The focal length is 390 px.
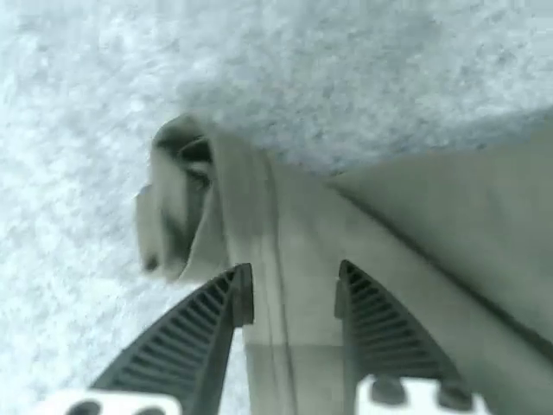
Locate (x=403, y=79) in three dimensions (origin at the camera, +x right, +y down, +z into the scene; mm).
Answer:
(53, -53, 160)

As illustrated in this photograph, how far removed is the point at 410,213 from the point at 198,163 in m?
0.089

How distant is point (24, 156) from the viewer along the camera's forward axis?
178 millimetres

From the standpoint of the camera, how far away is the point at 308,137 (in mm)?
168

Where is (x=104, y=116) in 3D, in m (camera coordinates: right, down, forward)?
(-0.075, -0.041, 0.172)

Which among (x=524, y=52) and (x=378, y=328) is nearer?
(x=378, y=328)

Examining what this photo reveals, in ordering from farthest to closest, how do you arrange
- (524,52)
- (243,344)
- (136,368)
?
1. (243,344)
2. (524,52)
3. (136,368)

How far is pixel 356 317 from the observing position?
103mm

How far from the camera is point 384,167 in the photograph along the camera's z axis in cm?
16.1

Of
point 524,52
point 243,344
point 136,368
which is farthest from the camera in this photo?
point 243,344

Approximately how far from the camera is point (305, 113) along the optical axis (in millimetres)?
166

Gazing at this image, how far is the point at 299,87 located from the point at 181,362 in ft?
0.388

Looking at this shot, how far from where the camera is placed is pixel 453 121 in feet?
0.532

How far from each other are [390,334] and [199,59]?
0.131m

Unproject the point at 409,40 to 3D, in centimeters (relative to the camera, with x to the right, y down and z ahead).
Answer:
(5.4, -6.8, 15.7)

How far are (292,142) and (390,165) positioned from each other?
4.2 cm

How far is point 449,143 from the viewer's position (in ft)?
0.534

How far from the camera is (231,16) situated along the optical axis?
160 mm

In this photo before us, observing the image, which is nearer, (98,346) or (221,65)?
(221,65)

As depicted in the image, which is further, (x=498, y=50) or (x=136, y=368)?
(x=498, y=50)

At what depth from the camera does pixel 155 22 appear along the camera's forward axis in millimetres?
163

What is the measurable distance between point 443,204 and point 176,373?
0.118 m

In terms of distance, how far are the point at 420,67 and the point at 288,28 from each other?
5.6 centimetres
